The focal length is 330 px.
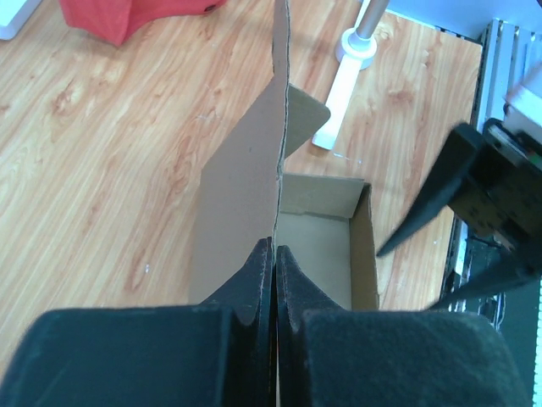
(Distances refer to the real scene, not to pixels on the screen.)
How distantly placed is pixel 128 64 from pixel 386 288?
18.46 inches

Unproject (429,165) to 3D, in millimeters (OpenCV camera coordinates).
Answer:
(221, -59, 474)

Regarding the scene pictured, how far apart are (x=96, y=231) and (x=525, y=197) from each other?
421 millimetres

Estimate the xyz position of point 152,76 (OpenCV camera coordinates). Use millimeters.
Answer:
(-177, -184, 467)

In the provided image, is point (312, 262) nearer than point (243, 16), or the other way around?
point (312, 262)

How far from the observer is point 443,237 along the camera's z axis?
44.2 cm

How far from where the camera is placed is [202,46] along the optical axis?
49.2 cm

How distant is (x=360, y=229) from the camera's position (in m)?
0.403

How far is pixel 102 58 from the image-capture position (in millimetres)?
467

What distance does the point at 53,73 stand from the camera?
451 mm

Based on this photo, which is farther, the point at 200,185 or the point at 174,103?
the point at 174,103

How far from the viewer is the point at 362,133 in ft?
1.565

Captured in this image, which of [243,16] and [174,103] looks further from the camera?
[243,16]

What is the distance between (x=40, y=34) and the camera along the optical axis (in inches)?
18.36

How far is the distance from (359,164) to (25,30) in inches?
20.09

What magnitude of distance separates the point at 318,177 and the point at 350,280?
13.6cm

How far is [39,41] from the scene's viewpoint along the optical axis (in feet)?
1.519
